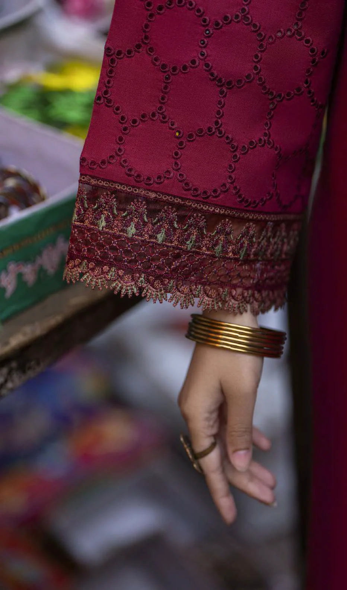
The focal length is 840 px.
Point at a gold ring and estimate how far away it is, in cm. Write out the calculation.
Position in the image: (194, 454)
Opposite edges: (180, 435), (203, 471)
Span in the image = sqrt((203 - 180)**2 + (471 - 435)**2) = 43 px
True span ~ 3.0 cm
Distance from the camera = focal length * true span / span in the image = 840 * 3.0 / 43 = 58.6 cm
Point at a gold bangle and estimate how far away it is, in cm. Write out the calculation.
Position in the image: (236, 337)
Opposite edges: (188, 327), (282, 346)
Span in the image = sqrt((282 - 188)**2 + (346 - 327)**2) = 96 px
True span ~ 6.3 cm
Distance from the camera = focal length * true span / span in the image = 840 * 6.3 / 96 = 55.1 cm
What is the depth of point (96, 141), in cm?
51.2
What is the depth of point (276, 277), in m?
0.561
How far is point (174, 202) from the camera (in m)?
0.516
